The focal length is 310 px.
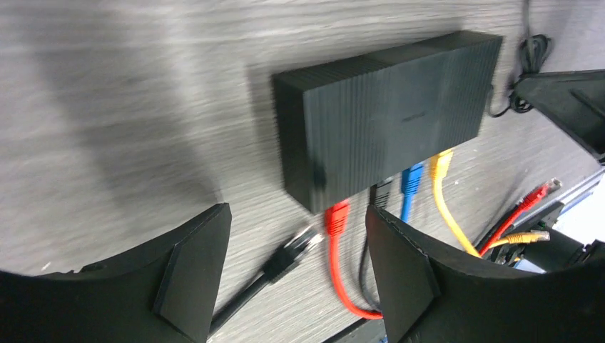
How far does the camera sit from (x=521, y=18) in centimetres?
22.8

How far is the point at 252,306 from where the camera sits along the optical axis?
0.205 metres

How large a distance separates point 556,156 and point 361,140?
42.0 cm

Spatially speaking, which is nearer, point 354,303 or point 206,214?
point 206,214

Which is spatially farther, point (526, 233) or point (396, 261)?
point (526, 233)

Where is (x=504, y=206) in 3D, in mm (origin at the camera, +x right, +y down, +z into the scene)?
(258, 45, 391)

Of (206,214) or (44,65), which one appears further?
(206,214)

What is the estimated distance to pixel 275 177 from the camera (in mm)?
167

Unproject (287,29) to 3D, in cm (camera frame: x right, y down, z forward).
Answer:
(-0.6, -6.2, 13.4)

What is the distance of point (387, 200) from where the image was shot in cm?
22.8

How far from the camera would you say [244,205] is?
16.3 centimetres

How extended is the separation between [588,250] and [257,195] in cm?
52.1

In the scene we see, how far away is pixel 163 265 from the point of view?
0.080 metres

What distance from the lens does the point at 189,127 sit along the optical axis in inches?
5.11

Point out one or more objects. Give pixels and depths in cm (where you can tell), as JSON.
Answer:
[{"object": "switch", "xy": [385, 121], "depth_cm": 15.4}, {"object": "red plug", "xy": [337, 214], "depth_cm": 19.6}, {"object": "blue plug", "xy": [412, 179], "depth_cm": 21.4}, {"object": "yellow plug", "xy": [441, 166], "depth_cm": 22.5}, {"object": "loose black cable", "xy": [285, 257]}]

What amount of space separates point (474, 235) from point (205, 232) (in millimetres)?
367

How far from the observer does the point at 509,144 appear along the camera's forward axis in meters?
0.315

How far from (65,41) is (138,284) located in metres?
0.082
